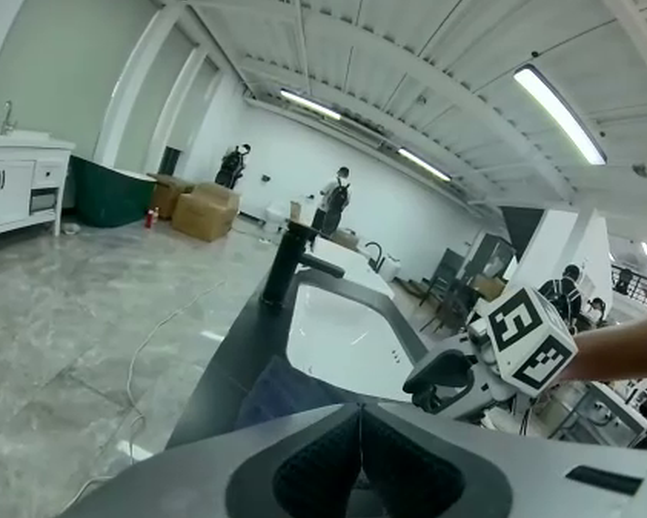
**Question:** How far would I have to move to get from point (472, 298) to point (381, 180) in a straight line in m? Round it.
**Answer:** 3.1 metres

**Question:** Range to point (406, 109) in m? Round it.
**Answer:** 3.2 metres

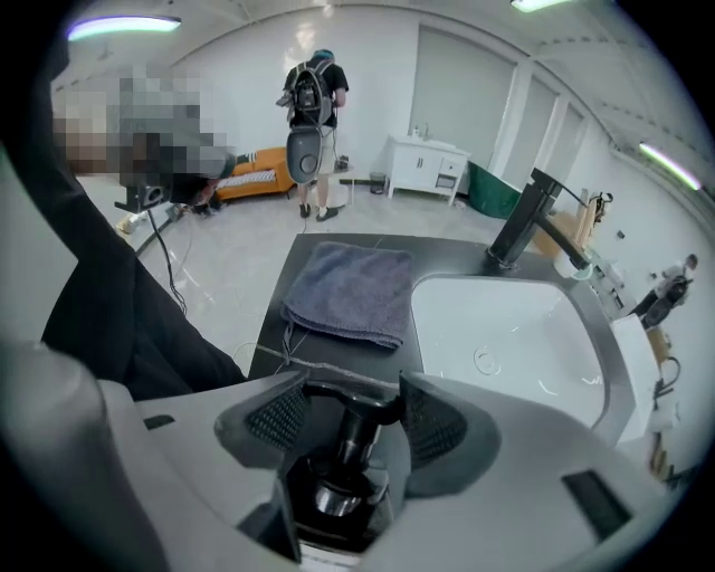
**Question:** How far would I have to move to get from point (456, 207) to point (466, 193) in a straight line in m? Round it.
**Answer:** 0.4 metres

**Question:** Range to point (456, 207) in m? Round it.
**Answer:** 2.2 metres

